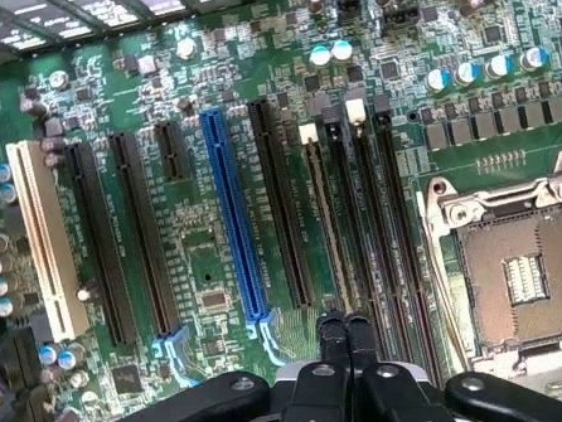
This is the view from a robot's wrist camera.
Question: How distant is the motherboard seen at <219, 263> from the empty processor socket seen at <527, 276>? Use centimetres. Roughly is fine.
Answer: Around 13 centimetres, point to point.

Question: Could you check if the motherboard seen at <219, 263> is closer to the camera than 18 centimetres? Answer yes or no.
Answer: no

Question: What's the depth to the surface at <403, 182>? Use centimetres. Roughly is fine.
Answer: I'd say 21 centimetres.

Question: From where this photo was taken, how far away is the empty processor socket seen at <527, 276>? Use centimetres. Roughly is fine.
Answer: Depth: 21 centimetres.

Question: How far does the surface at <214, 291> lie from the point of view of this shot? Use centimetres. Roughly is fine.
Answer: Approximately 22 centimetres.

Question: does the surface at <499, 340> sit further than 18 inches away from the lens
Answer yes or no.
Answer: no

